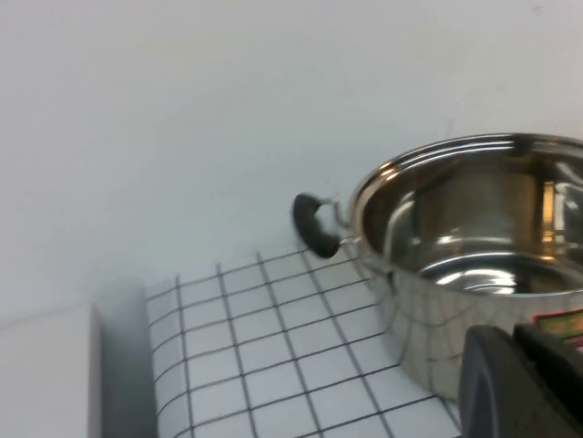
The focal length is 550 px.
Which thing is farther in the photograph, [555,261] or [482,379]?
[555,261]

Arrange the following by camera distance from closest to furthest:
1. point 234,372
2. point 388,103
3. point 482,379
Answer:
1. point 482,379
2. point 234,372
3. point 388,103

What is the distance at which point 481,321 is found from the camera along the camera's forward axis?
348 mm

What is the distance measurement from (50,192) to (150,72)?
16.4cm

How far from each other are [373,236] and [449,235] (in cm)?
12.2

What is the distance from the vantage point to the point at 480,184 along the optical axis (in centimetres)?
52.3

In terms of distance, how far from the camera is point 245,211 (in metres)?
0.634

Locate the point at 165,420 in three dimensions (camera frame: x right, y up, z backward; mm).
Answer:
(-105, -166, -475)

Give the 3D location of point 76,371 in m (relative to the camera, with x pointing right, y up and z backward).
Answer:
(-0.209, -0.143, -0.547)

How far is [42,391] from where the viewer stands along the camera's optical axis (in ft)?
1.743

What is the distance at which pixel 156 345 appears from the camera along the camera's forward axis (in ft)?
1.836

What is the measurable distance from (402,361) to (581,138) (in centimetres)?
42.5

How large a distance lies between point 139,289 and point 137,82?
0.818 feet

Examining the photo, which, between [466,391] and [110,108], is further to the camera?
[110,108]

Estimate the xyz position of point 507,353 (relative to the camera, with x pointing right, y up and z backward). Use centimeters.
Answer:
(3.8, -2.2, -9.6)

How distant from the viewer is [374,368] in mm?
471

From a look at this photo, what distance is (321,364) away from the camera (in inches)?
19.12

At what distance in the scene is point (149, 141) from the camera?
0.565 meters

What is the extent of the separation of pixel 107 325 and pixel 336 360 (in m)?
0.322

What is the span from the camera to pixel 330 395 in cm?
45.5

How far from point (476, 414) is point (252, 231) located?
0.556 metres

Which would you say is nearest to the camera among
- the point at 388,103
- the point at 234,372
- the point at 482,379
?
the point at 482,379

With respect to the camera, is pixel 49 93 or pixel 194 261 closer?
pixel 49 93
